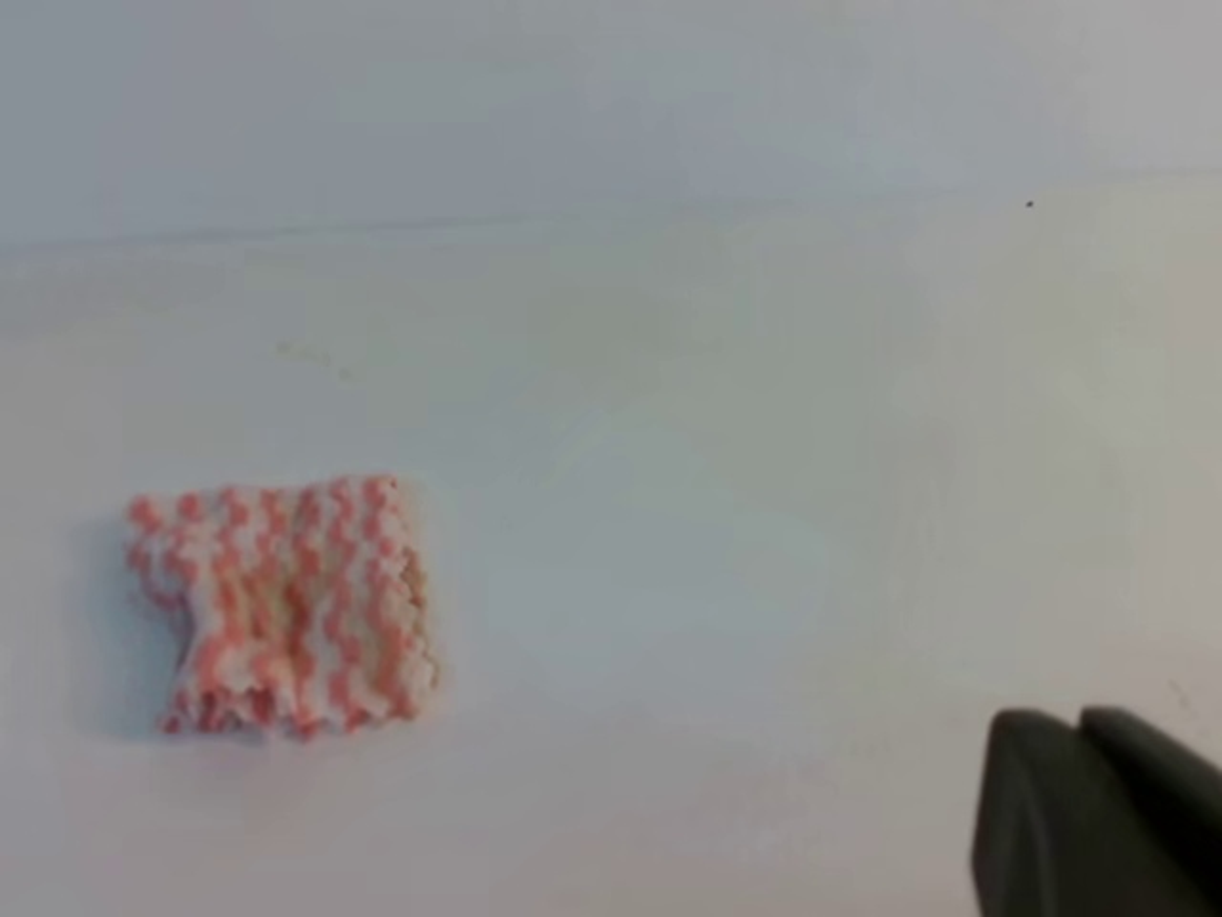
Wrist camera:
The estimated depth of the rag from the camera is 352 millimetres.
The rag is approximately 76 millimetres in width.
